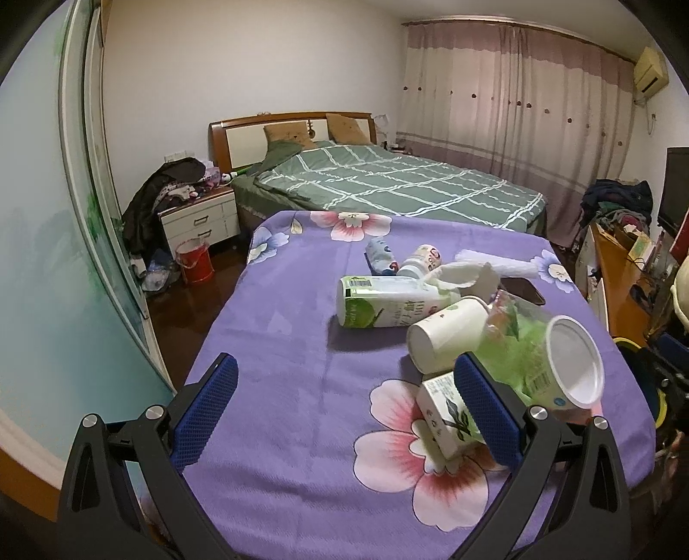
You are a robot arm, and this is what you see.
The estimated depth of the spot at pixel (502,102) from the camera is 202cm.
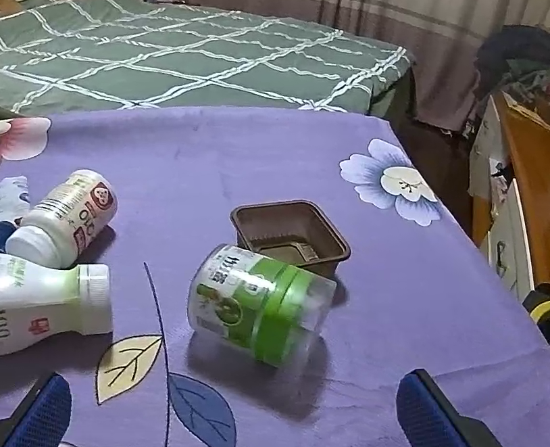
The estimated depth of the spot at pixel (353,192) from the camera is 39cm.
